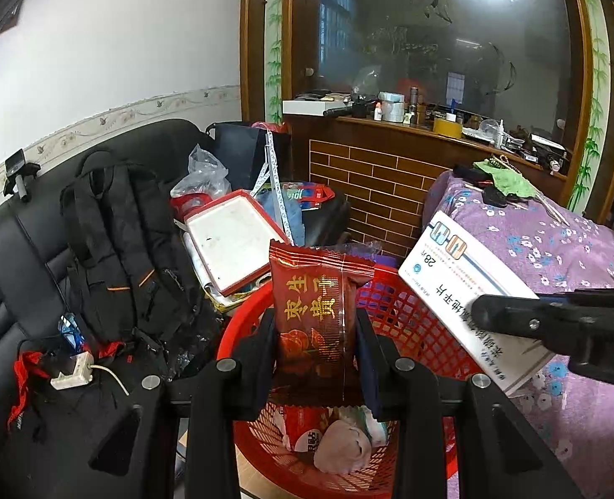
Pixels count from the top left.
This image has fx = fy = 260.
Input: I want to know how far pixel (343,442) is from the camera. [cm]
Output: ~19.1cm
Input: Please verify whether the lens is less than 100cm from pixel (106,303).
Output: yes
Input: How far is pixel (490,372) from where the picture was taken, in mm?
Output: ~101mm
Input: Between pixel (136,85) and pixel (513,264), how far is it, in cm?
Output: ~136.8cm
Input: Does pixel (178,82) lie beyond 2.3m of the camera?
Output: no
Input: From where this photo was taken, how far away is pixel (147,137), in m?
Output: ~0.764m
